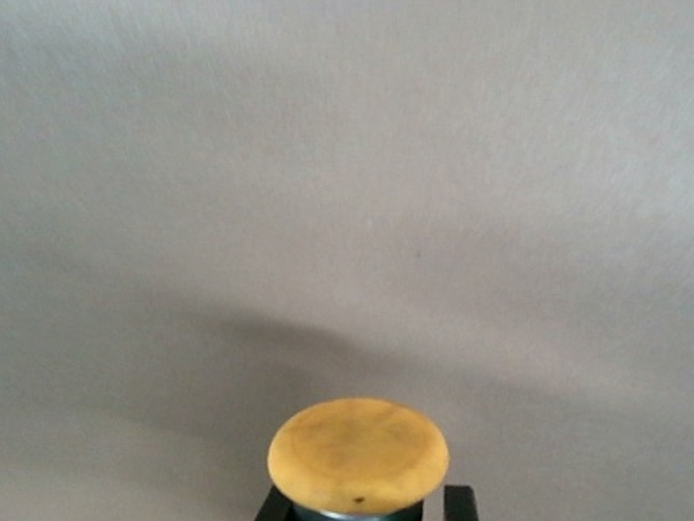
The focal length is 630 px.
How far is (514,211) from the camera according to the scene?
0.194m

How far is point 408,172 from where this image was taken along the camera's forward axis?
0.194m

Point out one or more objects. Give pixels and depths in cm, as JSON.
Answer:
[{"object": "button", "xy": [356, 455], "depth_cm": 12.9}, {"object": "bare brown table cover", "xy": [537, 155], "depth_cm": 19.0}]

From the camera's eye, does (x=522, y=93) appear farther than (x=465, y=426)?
No

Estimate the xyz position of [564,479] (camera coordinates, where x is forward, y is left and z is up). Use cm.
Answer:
(21.2, -7.7, -7.8)

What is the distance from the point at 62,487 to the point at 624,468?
198 mm

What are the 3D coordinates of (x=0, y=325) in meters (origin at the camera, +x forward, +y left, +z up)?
(0.213, 0.111, -0.021)

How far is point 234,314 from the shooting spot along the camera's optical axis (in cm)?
20.7

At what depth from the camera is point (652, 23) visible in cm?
18.0

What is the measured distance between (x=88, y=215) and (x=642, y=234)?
173 mm

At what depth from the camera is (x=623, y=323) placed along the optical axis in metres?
0.199

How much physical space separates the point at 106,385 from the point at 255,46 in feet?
0.392

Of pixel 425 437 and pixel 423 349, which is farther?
pixel 423 349

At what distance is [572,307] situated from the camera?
0.653 feet

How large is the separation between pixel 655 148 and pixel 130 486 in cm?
20.8

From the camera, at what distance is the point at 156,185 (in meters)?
0.200

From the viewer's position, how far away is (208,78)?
19.3 centimetres

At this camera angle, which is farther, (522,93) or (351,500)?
(522,93)
